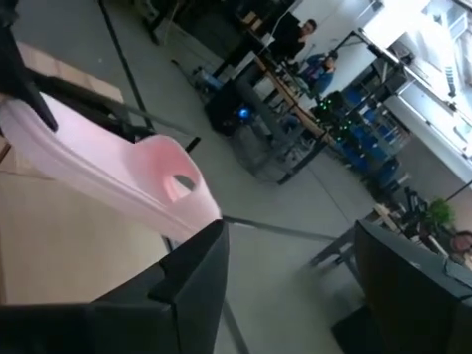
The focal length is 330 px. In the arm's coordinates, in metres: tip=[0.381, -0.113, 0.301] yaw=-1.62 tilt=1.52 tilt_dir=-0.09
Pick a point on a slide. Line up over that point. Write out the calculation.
Slide: pixel (112, 170)
Spot straight below the gripper: below the image
Gap right in the image ≈ -0.071 m
Gap up in the image ≈ 0.128 m
Image right, in the arm's axes = (cos(yaw), sin(yaw)) = (cos(-1.62), sin(-1.62)) = (-0.049, -0.999)
Image up, in the arm's axes = (-sin(yaw), cos(yaw)) = (0.999, -0.049)
Move = gap right * image right + gap up * image up = -0.071 * (-0.049, -0.999) + 0.128 * (0.999, -0.049) = (0.131, 0.065) m
Goal = tip + move = (0.381, -0.113) + (0.131, 0.065) = (0.512, -0.048) m
Length of the move = sqrt(0.131^2 + 0.065^2) = 0.146 m
Already lined up (within 0.02 m)? 0.146 >= 0.02, so no
